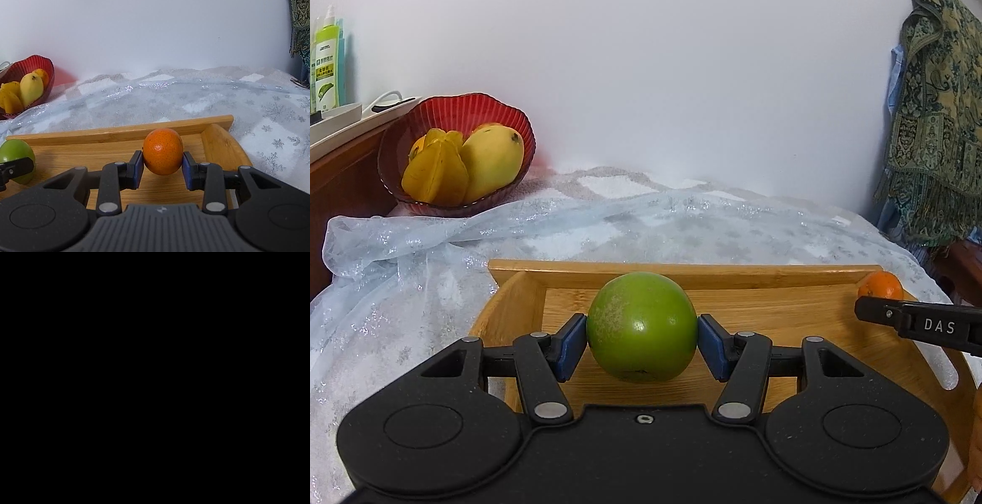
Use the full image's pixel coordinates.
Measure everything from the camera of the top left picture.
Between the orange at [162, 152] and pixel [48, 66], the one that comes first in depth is the orange at [162, 152].
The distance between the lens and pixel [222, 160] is 0.17 m.
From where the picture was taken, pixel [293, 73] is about 0.47 m away.
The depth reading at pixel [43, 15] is 0.42 m.
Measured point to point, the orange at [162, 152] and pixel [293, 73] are 0.60 m apart.
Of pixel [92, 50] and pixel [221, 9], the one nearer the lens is pixel [221, 9].
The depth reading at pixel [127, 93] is 0.37 m.
